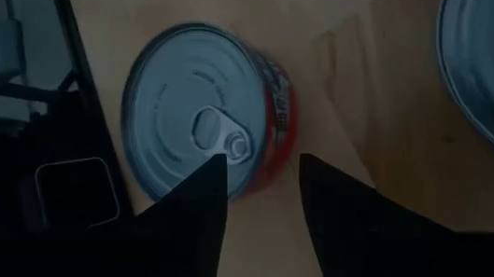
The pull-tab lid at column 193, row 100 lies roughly 4cm from the fingertips.
